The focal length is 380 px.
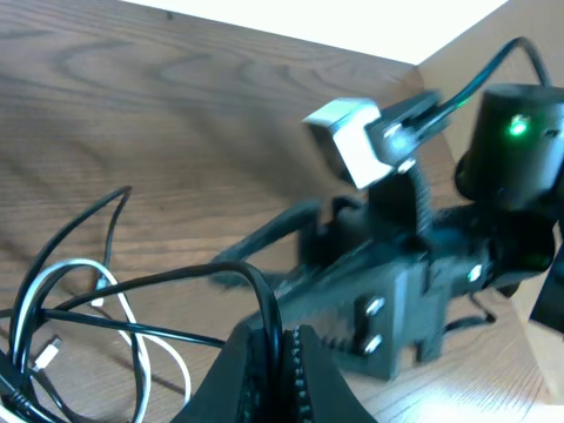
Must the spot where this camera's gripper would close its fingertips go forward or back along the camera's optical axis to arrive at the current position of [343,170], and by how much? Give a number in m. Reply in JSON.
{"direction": "forward", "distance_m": 0.098}

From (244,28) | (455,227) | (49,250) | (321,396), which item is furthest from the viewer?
(244,28)

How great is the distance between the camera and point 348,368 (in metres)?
0.18

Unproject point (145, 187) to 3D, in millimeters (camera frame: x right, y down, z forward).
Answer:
(-151, -27, 419)

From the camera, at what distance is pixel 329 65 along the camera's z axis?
28.00 inches

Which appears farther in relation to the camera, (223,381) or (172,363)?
(172,363)

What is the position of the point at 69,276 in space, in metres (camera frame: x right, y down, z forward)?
(-0.195, 0.060, 0.345)

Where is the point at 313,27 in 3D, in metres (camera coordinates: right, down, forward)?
(0.054, -0.323, 0.668)

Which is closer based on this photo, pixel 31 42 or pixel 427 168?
pixel 31 42

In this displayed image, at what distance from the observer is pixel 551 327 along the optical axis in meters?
0.21

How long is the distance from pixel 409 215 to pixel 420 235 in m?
0.01

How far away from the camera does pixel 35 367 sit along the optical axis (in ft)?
1.01

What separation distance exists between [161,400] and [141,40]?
0.42 meters

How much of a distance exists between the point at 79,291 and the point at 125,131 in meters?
0.18

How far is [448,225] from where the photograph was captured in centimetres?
22.3

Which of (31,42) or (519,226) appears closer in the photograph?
(519,226)

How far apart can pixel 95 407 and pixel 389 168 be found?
1.041 feet

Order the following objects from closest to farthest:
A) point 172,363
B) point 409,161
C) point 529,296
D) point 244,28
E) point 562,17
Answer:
point 409,161 < point 172,363 < point 244,28 < point 562,17 < point 529,296

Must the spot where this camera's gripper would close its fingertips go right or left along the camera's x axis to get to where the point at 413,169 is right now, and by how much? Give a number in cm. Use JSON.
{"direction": "right", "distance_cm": 7.0}

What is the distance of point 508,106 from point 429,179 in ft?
2.06

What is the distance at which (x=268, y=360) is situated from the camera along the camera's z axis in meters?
0.08

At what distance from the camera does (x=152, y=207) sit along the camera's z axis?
416 mm

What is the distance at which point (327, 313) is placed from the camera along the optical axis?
0.18 metres

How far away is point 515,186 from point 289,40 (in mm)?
547

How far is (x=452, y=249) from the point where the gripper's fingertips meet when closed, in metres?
0.15

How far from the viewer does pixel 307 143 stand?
603 mm

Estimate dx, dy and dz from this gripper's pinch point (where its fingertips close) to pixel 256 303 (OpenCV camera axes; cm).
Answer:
(-2.8, 7.6, 36.0)
